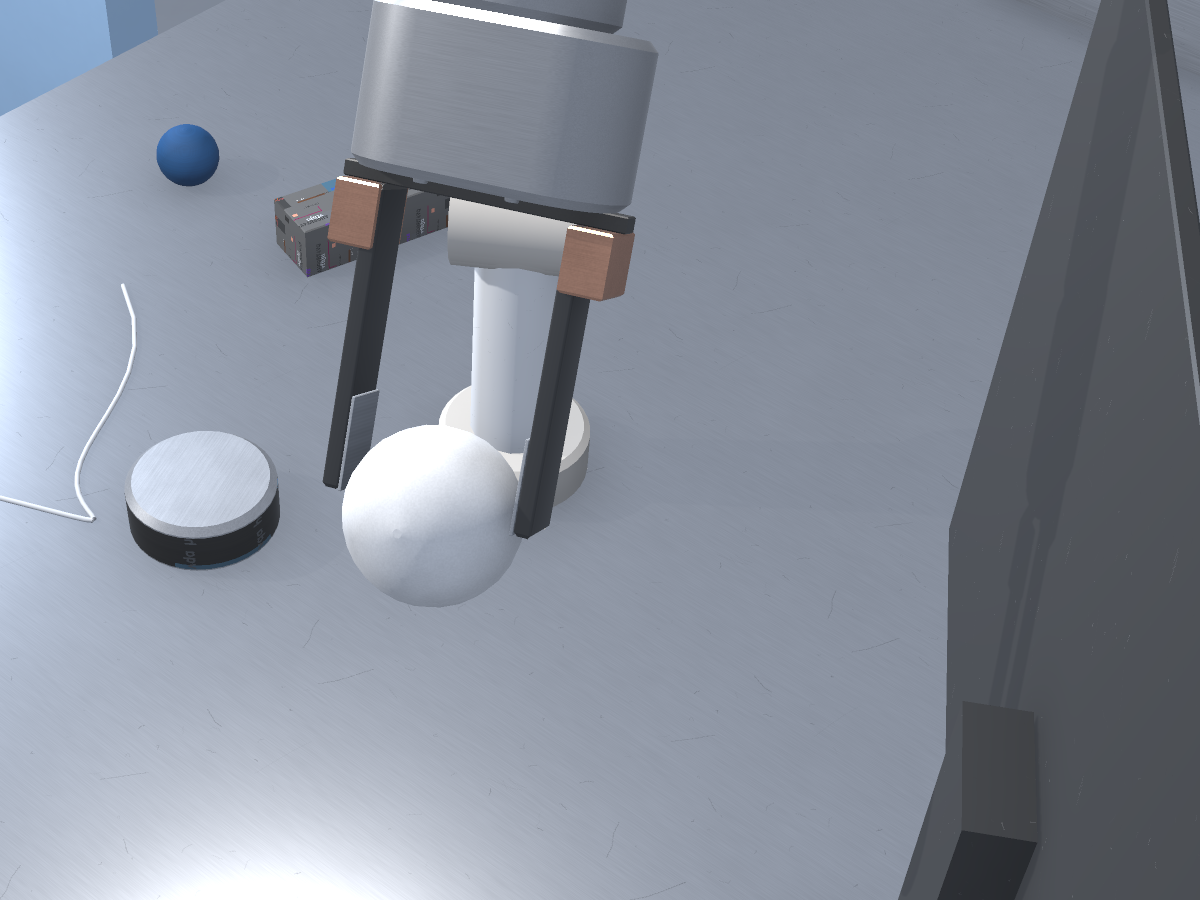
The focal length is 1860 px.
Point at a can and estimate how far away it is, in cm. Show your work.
Pixel: (202, 500)
Endpoints: (127, 507), (278, 493)
Apparent size = sqrt((278 - 127)^2 + (507 - 493)^2) = 152 px
Physical size ≈ 8.2 cm
Distance from the camera = focal length * physical size / apparent size = 1860 * 8.2 / 152 = 100.3 cm
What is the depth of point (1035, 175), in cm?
138.1
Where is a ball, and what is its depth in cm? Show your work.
Pixel: (431, 516)
Endpoints: (424, 425), (437, 606)
Apparent size = sqrt((437 - 424)^2 + (606 - 425)^2) = 181 px
Physical size ≈ 6.5 cm
Distance from the camera = focal length * physical size / apparent size = 1860 * 6.5 / 181 = 66.8 cm
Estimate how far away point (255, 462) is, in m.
1.059
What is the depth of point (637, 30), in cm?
148.9
